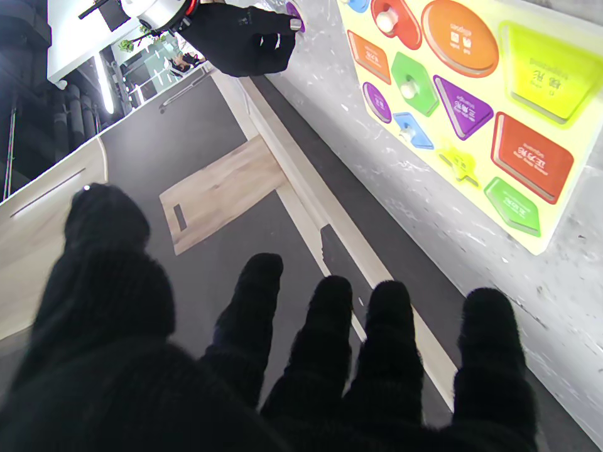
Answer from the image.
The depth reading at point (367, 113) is 14.6 in.
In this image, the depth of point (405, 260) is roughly 23.1 in.
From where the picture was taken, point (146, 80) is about 137.4 in away.
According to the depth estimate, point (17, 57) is 111.7 in from the camera.
